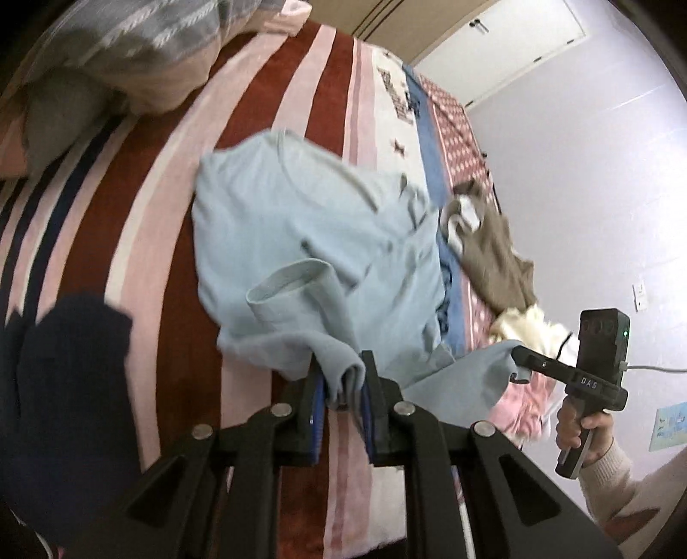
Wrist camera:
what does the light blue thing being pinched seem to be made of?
soft fabric
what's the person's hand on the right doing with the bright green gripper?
the gripper that hand is holding is black, not bright green.
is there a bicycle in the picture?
no, there isn't
Need the farther of point (x=287, y=151) and point (x=290, y=220) from the camera.
Point (x=287, y=151).
The striped bed at (x=266, y=129): how much farther than point (x=138, y=372)?
Approximately 15.4 centimetres.
What depth does the camera see the light blue shirt at (x=301, y=224) at?
Approximately 31.9 centimetres.
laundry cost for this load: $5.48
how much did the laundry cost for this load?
$5.48
